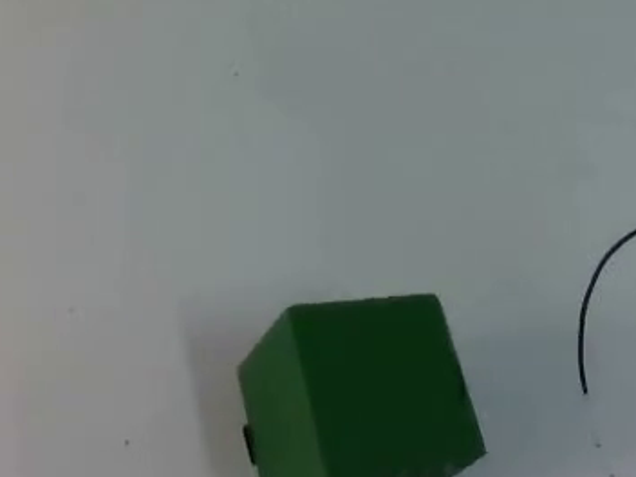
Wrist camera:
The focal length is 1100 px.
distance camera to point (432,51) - 46.0 cm
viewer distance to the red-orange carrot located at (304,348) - Not in the image
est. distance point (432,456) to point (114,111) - 16.9 cm
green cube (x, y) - (362,407)
